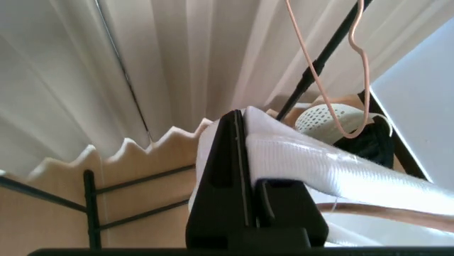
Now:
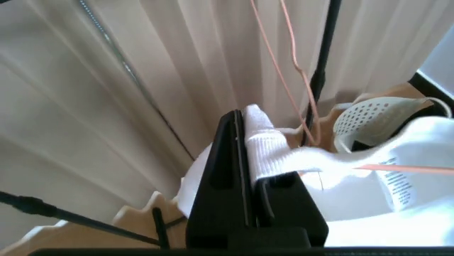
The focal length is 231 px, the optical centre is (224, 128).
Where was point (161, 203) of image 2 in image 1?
[95, 163]
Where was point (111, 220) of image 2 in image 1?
[27, 174]
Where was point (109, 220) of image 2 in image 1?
[26, 174]
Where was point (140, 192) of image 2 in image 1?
[72, 148]
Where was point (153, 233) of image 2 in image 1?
[80, 196]
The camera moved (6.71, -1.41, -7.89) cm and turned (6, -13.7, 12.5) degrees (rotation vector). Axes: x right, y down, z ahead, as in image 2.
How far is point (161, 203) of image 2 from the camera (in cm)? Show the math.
In image 1: (95, 163)
Lens distortion: small
Corrected for the turn = (95, 163) rotated by (-6, 13.7, -12.5) degrees = (169, 204)
Shift in x = 169 − 161 = 8 px, too small to triangulate
Depth ≈ 132.5 cm
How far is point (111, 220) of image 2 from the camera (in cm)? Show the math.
In image 1: (27, 174)
Lens distortion: small
Corrected for the turn = (27, 174) rotated by (-6, 13.7, -12.5) degrees = (117, 223)
Shift in x = 117 − 111 = 6 px, too small to triangulate
Depth ≈ 130.3 cm
